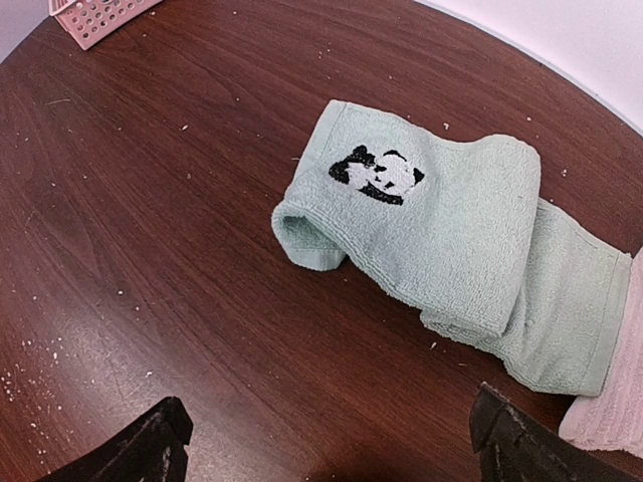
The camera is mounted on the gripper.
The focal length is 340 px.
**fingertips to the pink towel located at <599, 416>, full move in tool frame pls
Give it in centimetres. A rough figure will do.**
16 cm to the right, 6 cm down and 2 cm forward

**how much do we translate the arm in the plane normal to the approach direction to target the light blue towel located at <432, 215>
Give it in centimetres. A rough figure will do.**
7 cm to the right and 1 cm up

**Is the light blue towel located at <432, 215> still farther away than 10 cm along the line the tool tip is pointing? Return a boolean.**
true

